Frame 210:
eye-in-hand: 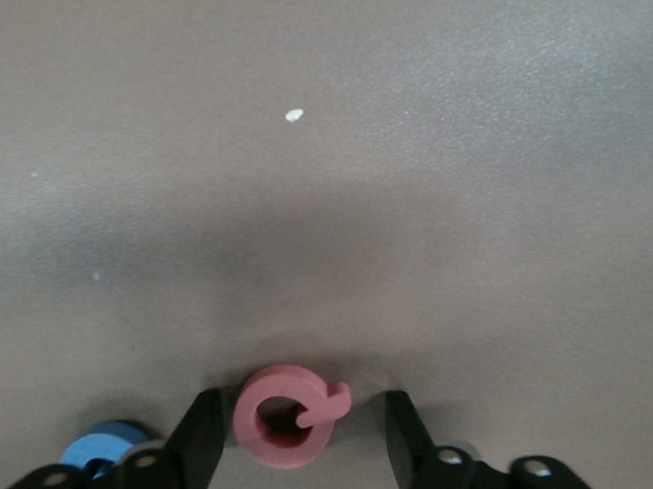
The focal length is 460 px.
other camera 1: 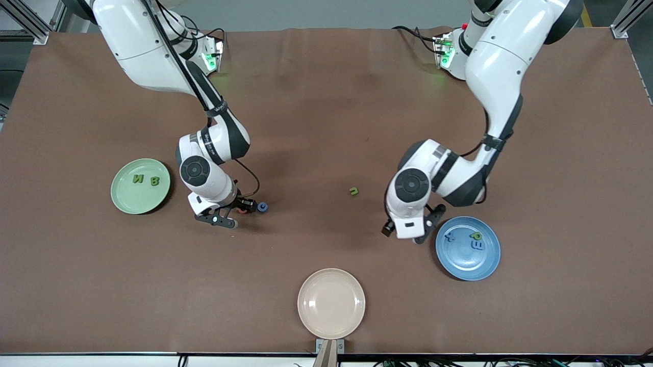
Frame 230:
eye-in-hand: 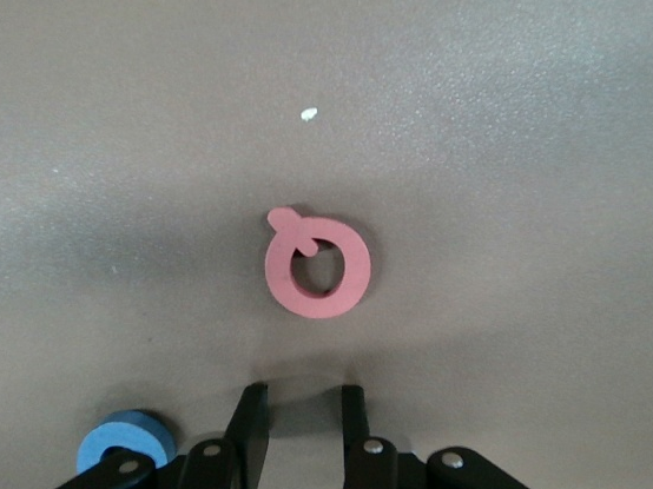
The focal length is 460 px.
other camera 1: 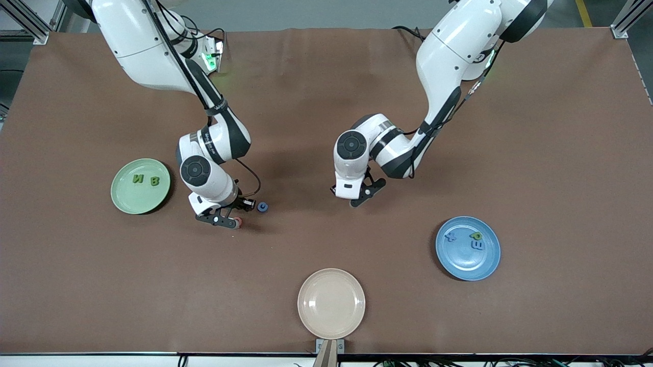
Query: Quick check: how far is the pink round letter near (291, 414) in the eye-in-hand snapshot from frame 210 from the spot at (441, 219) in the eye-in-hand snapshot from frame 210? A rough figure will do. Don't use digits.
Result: eighty-one millimetres
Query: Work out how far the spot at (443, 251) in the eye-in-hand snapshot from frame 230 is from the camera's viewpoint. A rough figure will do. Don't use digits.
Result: one hundred forty-six millimetres
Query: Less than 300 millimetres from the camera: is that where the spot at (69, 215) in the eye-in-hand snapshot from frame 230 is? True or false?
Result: true
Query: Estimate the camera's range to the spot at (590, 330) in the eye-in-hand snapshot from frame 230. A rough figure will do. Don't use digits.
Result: one hundred forty-eight millimetres
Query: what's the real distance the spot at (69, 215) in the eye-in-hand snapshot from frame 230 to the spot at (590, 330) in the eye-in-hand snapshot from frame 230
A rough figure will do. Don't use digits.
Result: one hundred seventy-five millimetres
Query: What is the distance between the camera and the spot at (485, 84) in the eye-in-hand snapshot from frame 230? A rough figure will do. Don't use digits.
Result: one hundred thirty-seven millimetres
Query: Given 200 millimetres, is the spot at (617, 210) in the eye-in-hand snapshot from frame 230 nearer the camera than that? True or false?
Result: true
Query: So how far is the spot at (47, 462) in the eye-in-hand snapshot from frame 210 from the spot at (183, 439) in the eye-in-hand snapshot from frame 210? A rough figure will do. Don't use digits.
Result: seventy-three millimetres
